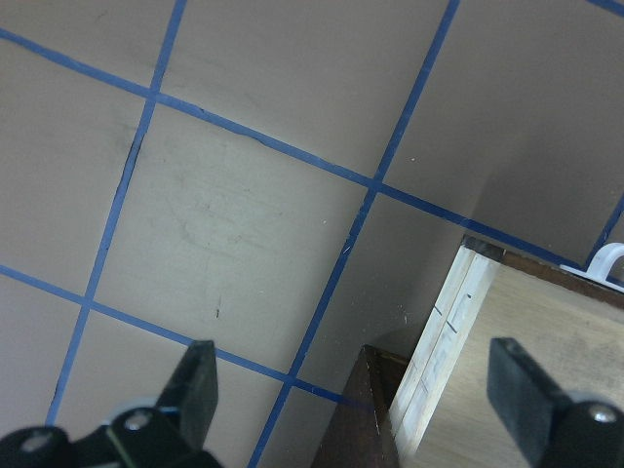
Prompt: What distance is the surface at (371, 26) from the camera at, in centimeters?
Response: Approximately 43.4 cm.

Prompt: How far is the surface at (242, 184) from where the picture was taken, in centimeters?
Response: Approximately 46.8 cm.

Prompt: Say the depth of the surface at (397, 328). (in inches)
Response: Approximately 19.5 in.

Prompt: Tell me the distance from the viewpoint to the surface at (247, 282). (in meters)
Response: Approximately 0.490 m.

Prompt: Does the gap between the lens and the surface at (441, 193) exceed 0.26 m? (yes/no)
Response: Yes.

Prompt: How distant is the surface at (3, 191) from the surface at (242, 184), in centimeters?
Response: Approximately 25.3 cm.

